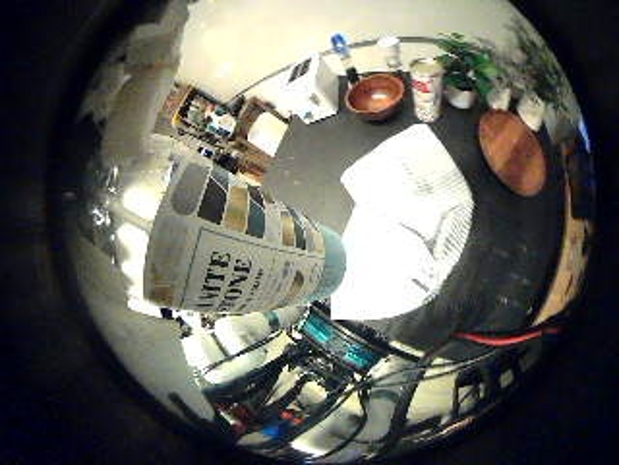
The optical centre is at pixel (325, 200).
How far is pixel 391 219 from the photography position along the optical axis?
335 mm

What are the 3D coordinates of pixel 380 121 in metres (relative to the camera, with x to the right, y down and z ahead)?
(0.171, -0.251, 0.444)

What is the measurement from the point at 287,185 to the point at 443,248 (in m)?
0.552

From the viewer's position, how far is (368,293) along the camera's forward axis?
0.308m

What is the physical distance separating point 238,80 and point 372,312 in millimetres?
1663

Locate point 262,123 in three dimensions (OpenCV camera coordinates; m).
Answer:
(-0.531, -0.569, 1.010)

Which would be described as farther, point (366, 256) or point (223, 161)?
point (223, 161)

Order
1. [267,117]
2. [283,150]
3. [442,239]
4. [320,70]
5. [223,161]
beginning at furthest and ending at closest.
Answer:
[223,161]
[267,117]
[283,150]
[320,70]
[442,239]

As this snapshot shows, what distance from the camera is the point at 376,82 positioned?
0.409 metres

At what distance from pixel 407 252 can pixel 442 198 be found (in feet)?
0.507

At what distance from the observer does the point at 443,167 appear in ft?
1.008

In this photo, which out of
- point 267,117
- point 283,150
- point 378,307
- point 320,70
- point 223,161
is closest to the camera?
point 378,307

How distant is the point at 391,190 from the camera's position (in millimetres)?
359

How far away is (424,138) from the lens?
347 mm

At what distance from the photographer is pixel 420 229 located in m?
0.291

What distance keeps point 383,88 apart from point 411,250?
0.511 meters

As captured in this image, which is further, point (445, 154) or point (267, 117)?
point (267, 117)

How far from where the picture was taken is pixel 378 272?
31.6 cm

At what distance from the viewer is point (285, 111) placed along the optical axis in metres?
1.250

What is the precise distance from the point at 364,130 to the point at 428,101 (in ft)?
0.738

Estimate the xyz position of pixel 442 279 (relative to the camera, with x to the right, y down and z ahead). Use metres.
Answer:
(0.233, 0.175, 0.224)

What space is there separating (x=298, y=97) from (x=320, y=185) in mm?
331

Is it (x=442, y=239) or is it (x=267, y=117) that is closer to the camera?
(x=442, y=239)
